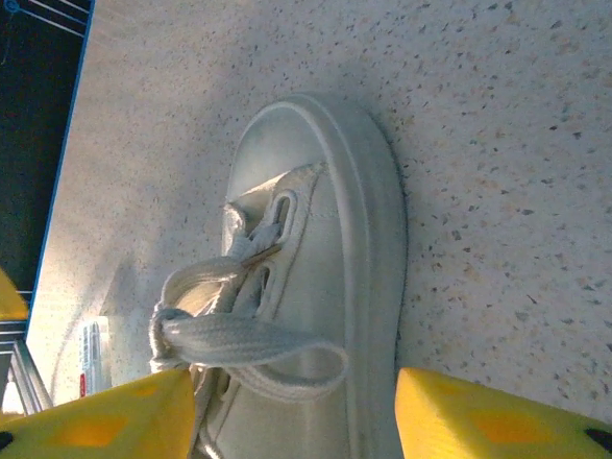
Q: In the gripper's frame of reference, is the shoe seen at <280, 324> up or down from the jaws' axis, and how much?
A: The gripper should go 2.9 cm down.
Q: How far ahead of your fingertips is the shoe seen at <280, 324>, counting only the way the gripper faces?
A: I'd say 6.0 cm.
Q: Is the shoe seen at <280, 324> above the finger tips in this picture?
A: Yes.
